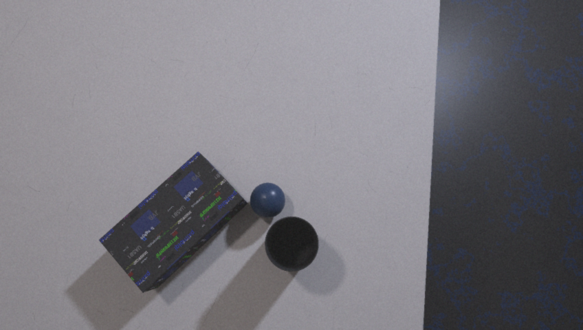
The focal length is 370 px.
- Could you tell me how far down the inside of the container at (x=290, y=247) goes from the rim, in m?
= 0.082
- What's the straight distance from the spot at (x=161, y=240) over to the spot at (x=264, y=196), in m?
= 0.135
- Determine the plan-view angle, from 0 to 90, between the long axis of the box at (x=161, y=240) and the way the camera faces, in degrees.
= 47
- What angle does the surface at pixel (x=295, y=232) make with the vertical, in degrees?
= 90
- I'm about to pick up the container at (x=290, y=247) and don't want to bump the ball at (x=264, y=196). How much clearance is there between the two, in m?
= 0.010
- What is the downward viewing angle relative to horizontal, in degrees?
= 79
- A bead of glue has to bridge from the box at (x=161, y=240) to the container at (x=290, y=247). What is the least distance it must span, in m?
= 0.050
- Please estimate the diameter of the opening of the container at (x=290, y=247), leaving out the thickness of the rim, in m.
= 0.058
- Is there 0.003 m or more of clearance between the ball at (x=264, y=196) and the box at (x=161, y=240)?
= yes
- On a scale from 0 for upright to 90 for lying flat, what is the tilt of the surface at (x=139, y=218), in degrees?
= 90
